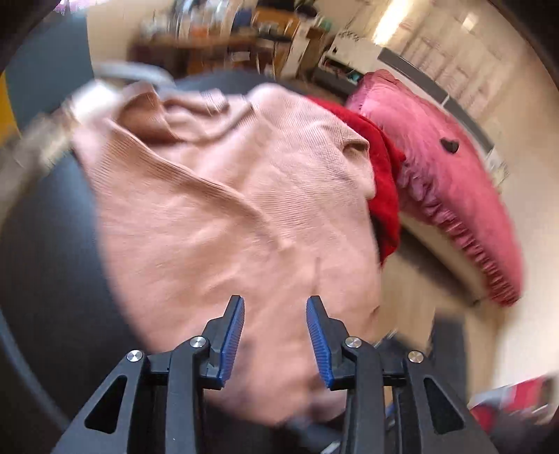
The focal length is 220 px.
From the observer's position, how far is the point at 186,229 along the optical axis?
0.197 metres

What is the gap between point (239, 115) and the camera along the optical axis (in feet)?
0.962

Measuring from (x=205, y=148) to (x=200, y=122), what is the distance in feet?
0.212

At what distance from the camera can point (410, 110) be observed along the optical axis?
930 mm

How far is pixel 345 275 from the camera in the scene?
0.781 ft

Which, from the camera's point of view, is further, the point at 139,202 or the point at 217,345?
the point at 139,202

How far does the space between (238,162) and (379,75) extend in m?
2.138

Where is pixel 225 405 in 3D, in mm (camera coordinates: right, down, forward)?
(-42, 141, 148)

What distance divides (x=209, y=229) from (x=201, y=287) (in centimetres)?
5.7

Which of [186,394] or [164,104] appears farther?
[164,104]

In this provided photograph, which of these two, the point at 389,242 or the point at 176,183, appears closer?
the point at 176,183

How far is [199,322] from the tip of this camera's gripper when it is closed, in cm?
8.4

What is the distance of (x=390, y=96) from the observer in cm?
95.3

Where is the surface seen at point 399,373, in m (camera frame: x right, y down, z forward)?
(0.048, 0.050, 0.062)

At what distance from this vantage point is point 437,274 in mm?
1241

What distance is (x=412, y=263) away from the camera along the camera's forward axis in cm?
120.8

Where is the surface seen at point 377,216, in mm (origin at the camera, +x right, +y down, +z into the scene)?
(162, -43, 308)

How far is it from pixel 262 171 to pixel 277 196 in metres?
0.043

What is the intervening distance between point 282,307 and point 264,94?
1.105 feet

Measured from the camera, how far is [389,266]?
3.755 ft

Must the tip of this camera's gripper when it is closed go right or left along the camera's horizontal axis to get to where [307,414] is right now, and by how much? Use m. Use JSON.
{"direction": "right", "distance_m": 0.034}

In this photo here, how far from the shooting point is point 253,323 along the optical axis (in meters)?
0.190

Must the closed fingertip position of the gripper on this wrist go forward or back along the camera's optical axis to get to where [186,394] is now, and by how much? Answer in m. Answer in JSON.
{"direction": "back", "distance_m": 0.079}

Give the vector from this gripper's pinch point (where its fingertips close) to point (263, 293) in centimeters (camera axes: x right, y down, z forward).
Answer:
(-1.0, 1.3, 7.4)

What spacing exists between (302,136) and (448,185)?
842mm

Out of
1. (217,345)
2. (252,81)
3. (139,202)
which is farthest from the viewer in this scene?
(252,81)

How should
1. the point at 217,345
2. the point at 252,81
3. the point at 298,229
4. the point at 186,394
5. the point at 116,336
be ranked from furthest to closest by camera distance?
the point at 252,81, the point at 298,229, the point at 116,336, the point at 217,345, the point at 186,394
